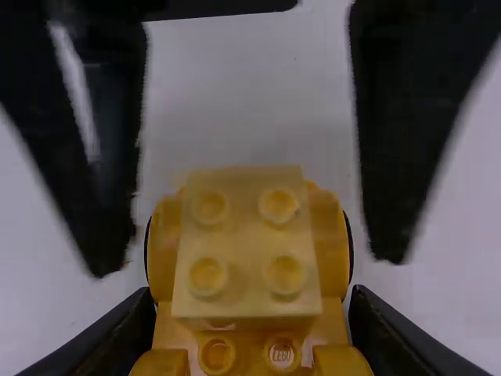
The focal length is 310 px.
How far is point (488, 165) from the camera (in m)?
0.141
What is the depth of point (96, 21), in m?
0.076
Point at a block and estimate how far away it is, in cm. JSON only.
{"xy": [247, 269], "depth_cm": 7.0}
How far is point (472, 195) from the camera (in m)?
0.131
